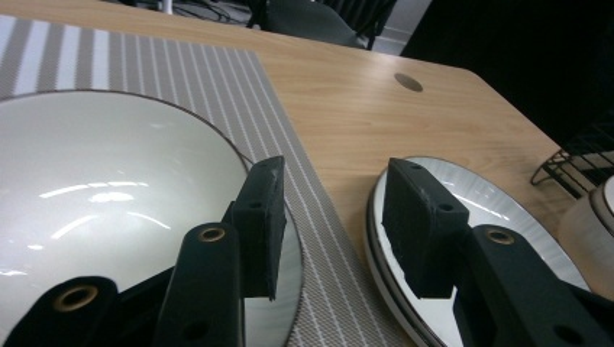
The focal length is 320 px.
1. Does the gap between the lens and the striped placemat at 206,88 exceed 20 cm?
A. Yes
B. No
A.
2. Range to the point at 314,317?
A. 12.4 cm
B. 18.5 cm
B.
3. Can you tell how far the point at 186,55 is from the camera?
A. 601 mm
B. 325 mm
B.
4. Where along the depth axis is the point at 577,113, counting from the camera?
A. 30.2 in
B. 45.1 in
B.
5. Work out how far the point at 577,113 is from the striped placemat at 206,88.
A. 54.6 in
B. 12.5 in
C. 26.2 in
A.
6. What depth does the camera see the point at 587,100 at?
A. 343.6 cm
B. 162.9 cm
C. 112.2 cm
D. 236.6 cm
C.
